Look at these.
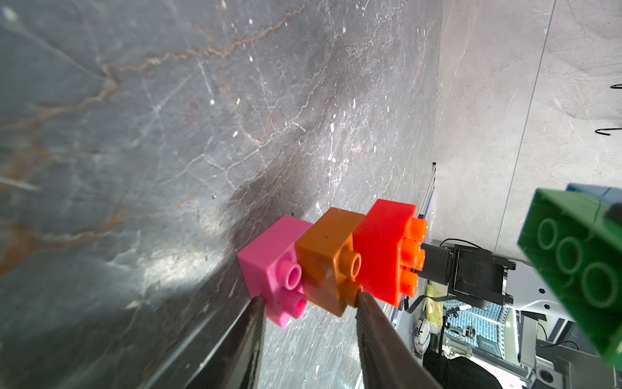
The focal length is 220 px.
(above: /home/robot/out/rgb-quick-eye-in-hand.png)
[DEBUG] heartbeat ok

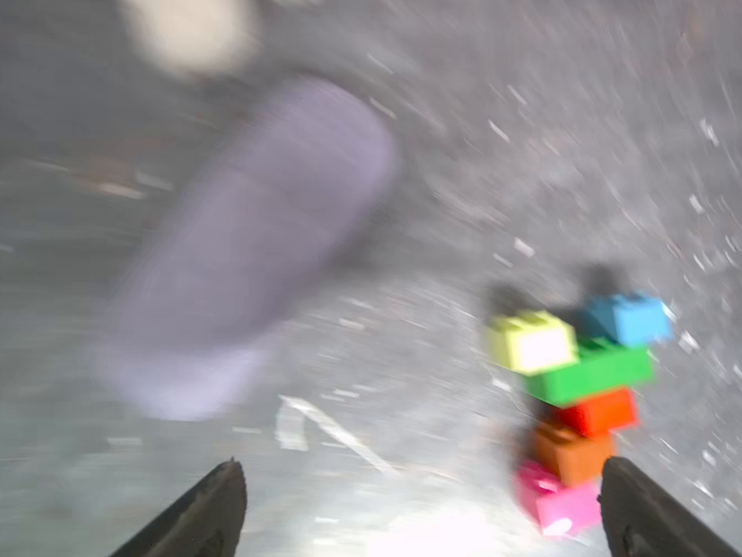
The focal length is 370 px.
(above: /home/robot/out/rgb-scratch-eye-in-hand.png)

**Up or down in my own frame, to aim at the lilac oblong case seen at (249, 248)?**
up

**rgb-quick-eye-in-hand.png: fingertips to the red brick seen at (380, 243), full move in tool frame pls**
right by 0.026 m / up by 0.033 m / forward by 0.002 m

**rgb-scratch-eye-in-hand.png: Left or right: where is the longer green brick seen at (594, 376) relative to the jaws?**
right

